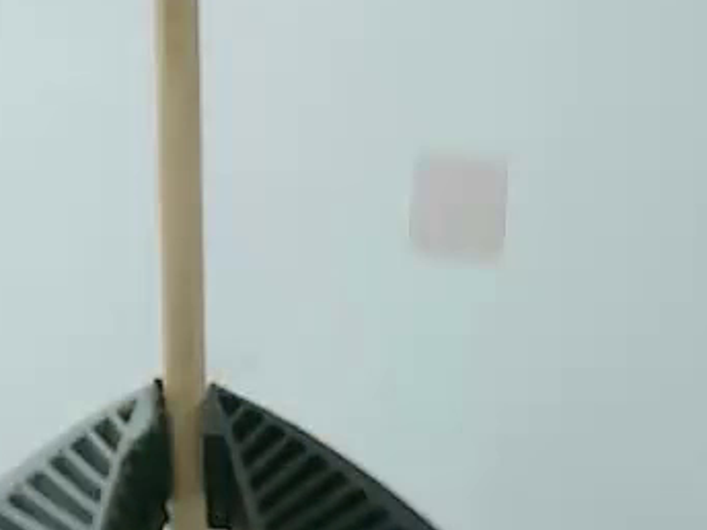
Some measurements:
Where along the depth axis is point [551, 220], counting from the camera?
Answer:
52.0 cm
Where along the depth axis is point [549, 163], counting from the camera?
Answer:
51.4 cm
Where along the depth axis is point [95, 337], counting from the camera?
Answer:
47.7 cm
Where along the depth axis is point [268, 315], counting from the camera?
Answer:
49.9 cm
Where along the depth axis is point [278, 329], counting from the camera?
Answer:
50.0 cm
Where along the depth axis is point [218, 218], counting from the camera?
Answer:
49.0 cm
